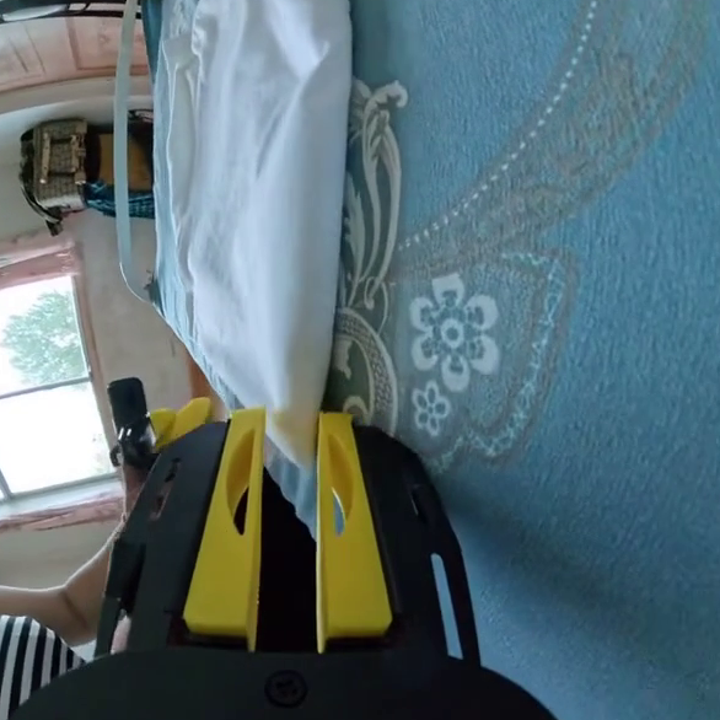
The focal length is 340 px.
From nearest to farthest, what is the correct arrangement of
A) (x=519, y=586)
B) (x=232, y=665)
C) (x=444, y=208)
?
(x=232, y=665), (x=519, y=586), (x=444, y=208)

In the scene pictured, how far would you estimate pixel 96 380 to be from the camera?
2959 millimetres

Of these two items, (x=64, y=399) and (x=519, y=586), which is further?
(x=64, y=399)

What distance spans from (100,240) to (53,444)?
257.3 cm

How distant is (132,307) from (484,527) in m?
3.735

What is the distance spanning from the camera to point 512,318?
0.281 feet

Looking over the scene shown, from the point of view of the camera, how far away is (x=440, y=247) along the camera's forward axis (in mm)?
102

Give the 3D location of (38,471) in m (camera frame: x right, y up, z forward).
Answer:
(-4.057, -1.273, 2.937)

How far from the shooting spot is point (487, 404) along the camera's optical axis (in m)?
0.092

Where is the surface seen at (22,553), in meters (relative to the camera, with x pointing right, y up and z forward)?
(-4.438, -2.440, 2.579)

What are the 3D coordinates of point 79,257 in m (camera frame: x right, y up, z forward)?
(-2.541, 1.100, 2.483)

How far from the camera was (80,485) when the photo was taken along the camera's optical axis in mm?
3241

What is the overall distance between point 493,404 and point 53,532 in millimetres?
5207

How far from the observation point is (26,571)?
8.486 ft

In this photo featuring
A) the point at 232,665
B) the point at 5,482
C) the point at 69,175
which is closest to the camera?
the point at 232,665

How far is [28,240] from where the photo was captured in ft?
6.873

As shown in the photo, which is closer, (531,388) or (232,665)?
(232,665)

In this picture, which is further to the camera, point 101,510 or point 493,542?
point 101,510

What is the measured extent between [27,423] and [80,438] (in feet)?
2.336

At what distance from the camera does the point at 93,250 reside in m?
2.576

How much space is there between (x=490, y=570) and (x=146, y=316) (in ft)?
12.239

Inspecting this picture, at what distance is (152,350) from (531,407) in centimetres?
385.8

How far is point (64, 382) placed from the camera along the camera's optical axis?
2908 mm
